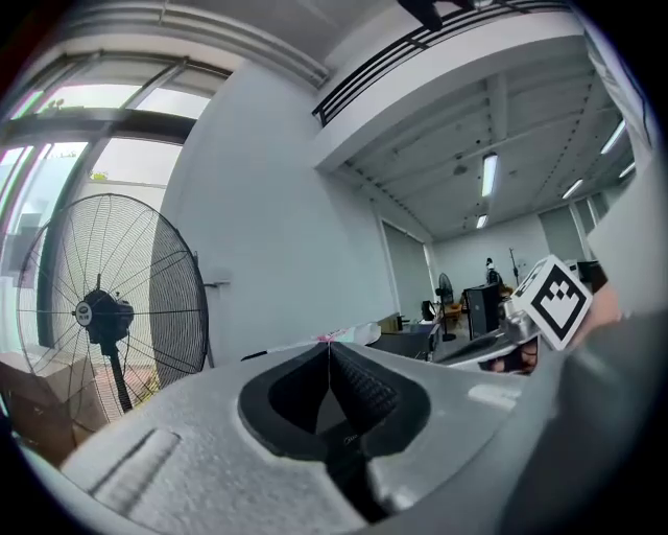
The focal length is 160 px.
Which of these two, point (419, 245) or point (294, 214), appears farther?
point (419, 245)

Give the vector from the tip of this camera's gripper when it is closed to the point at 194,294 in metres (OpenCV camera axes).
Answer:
(-0.670, 0.093, 0.514)

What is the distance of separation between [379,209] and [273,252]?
80.20 inches

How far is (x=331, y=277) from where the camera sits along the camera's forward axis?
1320 mm

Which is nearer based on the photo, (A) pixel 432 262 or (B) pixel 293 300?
(B) pixel 293 300

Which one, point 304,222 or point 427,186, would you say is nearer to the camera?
point 304,222

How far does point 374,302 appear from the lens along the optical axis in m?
1.68

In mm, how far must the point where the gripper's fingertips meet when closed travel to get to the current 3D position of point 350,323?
1329

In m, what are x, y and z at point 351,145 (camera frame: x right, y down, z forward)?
(0.200, -1.133, 1.291)

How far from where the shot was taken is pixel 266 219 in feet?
3.36

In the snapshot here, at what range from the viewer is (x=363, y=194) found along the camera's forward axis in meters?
2.19

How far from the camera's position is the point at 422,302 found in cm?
346.9

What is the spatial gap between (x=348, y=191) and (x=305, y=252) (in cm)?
115.9

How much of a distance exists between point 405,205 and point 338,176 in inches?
72.21

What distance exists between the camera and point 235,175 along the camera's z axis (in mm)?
917

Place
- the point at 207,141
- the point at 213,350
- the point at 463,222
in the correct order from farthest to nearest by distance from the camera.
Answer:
the point at 463,222 > the point at 207,141 > the point at 213,350

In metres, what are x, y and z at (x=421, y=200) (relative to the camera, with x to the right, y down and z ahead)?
(1.791, -1.268, 2.734)

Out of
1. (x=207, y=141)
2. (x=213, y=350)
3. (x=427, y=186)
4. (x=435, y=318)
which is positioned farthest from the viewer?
(x=435, y=318)

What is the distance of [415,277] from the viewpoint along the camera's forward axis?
348.2cm

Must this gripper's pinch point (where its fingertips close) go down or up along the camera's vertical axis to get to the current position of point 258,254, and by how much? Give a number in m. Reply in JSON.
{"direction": "up", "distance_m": 0.115}

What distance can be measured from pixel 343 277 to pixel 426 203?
2726 mm

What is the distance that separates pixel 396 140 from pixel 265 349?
7.633 ft

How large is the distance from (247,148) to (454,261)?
17.785 feet

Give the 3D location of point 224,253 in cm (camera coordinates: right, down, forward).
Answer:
(-59.3, -6.2, 79.3)

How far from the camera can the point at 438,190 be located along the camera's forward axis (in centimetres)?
242.2

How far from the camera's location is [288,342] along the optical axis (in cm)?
92.1

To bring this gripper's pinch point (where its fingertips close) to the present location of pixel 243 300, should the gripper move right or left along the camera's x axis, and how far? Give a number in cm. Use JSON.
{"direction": "left", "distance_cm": 49.2}
